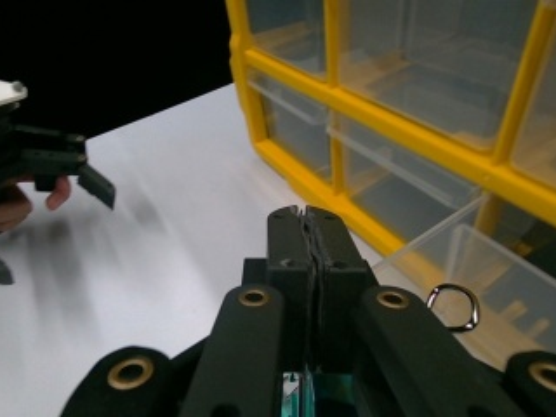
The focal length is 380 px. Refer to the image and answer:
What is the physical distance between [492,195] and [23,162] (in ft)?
1.07

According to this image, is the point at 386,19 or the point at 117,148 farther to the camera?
the point at 117,148

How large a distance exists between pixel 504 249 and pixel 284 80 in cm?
20.6

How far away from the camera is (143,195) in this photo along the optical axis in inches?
15.81

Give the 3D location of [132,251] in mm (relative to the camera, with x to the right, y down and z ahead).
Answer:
(-133, 39, 341)

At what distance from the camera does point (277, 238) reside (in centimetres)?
9.0

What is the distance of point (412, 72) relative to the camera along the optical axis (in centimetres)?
19.8

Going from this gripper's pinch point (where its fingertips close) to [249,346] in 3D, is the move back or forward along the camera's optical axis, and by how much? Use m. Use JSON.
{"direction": "back", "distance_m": 0.055}

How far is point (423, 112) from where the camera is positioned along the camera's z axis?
0.20m

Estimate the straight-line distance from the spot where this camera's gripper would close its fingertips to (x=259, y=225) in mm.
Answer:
234

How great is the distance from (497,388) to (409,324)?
1.5 centimetres

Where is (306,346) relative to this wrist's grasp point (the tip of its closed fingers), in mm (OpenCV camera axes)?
(2, 23, -32)

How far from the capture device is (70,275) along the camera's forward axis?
1.080 ft

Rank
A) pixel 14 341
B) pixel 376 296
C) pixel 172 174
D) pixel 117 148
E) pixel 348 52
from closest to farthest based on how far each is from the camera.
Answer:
pixel 376 296 < pixel 348 52 < pixel 14 341 < pixel 172 174 < pixel 117 148

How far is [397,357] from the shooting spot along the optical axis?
5.7cm

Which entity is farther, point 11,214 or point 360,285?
point 11,214

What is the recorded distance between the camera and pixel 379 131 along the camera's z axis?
0.23m

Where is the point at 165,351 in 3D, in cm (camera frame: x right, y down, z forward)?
(-7.9, 10.1, 26.3)

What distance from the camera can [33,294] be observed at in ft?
1.04

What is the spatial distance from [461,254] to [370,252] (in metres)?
0.12

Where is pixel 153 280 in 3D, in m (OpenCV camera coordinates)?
(-0.104, 0.060, 0.313)

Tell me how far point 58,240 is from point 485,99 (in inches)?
14.77

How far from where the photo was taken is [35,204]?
16.42 inches

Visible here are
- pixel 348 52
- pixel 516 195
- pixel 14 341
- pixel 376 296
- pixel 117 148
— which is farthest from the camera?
pixel 117 148

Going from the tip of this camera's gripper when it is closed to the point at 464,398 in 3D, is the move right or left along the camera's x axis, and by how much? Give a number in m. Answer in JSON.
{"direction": "right", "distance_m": 0.019}

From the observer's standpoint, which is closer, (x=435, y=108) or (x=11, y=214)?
(x=435, y=108)

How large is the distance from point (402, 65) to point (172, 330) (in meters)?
0.23
